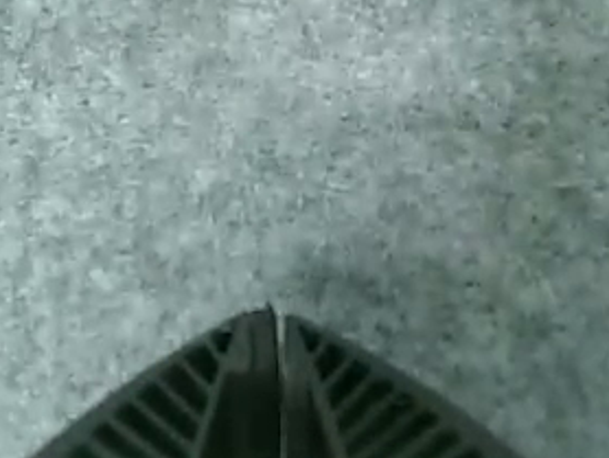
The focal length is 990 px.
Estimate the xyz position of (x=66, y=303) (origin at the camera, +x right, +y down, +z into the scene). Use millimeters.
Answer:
(-37, 12, 157)

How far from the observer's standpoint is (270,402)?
0.125m

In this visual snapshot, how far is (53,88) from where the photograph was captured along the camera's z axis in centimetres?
16.6

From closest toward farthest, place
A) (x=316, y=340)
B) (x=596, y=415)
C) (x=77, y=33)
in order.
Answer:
(x=316, y=340) < (x=596, y=415) < (x=77, y=33)

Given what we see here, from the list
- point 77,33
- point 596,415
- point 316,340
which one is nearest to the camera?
point 316,340

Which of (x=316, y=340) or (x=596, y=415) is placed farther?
(x=596, y=415)

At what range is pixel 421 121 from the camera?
0.160 metres

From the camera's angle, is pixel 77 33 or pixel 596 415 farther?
pixel 77 33

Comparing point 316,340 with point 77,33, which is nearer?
point 316,340

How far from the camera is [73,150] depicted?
0.163 metres

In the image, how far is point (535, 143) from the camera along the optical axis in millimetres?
158

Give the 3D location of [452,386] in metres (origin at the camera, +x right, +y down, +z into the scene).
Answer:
(0.022, 0.024, 0.150)

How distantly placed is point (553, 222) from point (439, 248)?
0.018m

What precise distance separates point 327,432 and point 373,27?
0.080m

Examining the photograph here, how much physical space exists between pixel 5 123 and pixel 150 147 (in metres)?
0.025

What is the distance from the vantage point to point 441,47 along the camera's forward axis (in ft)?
0.534

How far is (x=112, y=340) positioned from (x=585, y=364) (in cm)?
7.2

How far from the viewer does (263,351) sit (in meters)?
0.126

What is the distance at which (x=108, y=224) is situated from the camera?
16.0 cm

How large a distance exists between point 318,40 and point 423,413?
0.250 feet

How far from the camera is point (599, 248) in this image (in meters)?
0.153

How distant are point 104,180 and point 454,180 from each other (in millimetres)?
57

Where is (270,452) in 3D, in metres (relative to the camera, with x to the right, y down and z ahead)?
(-0.004, 0.028, 0.127)
